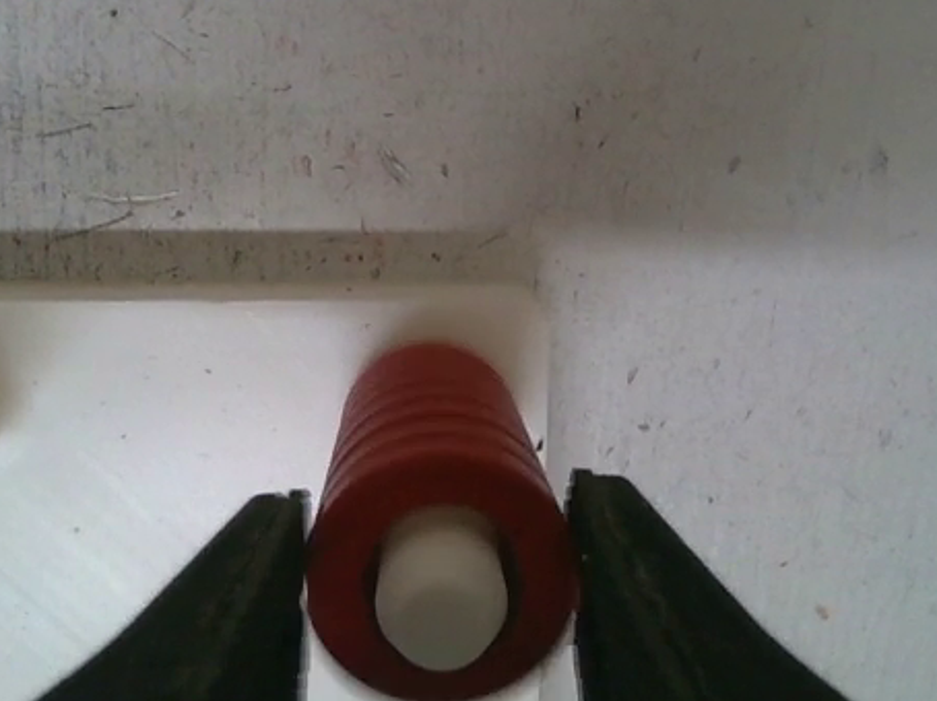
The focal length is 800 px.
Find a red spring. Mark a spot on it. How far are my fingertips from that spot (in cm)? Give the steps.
Where the fingertips would meet: at (424, 522), depth ~ 9.6 cm
Red spring: at (434, 436), depth ~ 9.5 cm
Ahead = object depth - fingertip depth = 9.5 - 9.6 = -0.1 cm
Right of the fingertips ~ 0.1 cm
Down from the fingertips ~ -1.1 cm
Distance = sqrt(ahead**2 + right**2 + down**2) = sqrt((-0.1)**2 + 0.1**2 + (-1.1)**2) = 1.1 cm
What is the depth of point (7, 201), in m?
0.146
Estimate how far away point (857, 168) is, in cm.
14.7
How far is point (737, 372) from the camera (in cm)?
15.3
